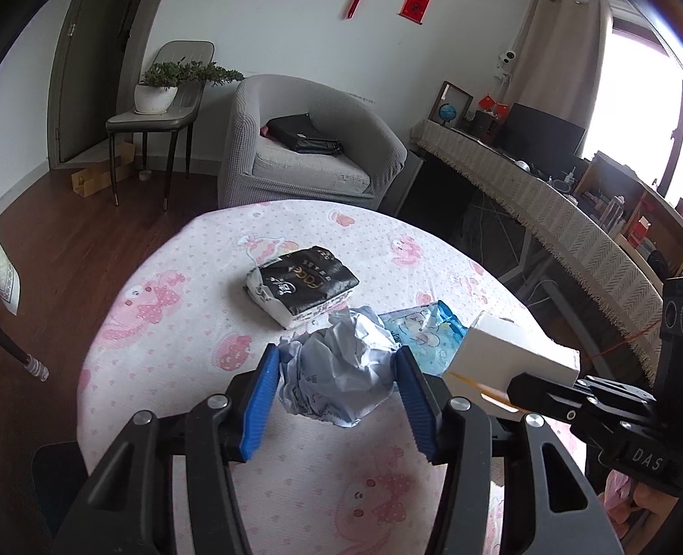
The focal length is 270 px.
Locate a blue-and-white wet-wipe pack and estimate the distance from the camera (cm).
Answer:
(427, 334), 17.6 cm

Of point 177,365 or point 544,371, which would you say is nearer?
point 544,371

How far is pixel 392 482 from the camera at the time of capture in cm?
12.0

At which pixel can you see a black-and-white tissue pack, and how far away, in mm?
(302, 283), 191 mm

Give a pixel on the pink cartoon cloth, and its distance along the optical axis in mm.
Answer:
(164, 343), 138 mm

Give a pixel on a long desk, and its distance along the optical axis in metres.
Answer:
(559, 210), 0.654 metres

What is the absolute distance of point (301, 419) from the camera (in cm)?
13.7

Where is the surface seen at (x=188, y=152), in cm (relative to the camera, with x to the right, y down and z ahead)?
(-85.5, -70.8, 121.5)

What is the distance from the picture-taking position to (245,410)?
0.235 feet

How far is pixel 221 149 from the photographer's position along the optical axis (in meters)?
1.33

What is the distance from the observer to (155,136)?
114.3cm

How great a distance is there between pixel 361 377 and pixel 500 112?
1.94 metres

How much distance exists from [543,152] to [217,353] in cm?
163.2

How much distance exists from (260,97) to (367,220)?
1.07 meters

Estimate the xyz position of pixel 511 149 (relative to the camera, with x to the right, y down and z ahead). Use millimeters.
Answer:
(1043, -790, 1279)

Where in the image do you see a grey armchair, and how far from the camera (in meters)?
(303, 169), 0.923 meters

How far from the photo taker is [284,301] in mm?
173

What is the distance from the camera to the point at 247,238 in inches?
9.54

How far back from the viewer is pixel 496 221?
136.9 centimetres

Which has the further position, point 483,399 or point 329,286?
point 329,286

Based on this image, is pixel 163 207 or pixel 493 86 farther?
pixel 493 86

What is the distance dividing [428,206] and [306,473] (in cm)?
161.9
